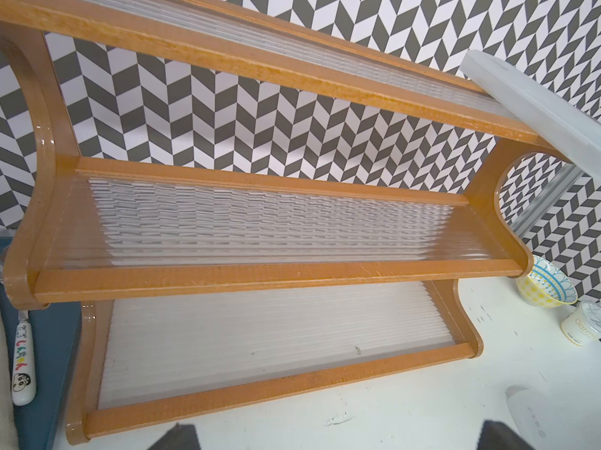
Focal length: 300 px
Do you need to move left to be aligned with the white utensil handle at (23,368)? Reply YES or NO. YES
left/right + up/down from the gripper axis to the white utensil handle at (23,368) 28.1 cm left, 11.9 cm down
